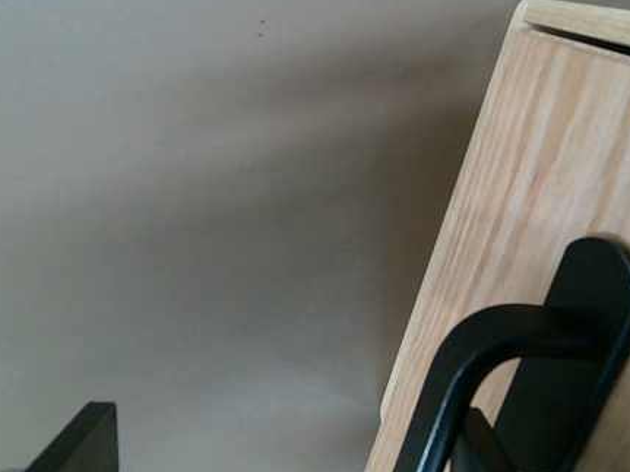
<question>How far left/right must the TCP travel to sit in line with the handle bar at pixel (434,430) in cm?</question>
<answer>right 4.0</answer>
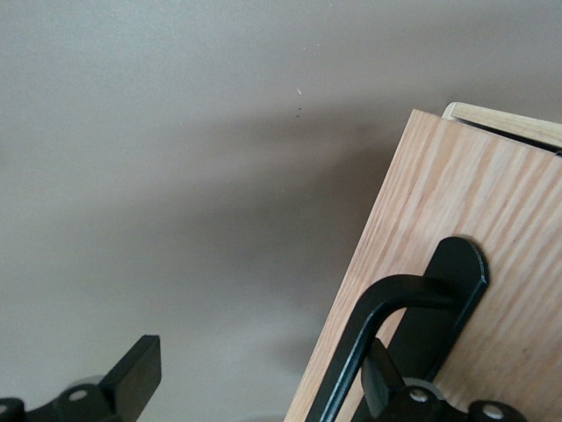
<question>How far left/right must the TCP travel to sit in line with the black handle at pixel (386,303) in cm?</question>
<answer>right 5.2</answer>
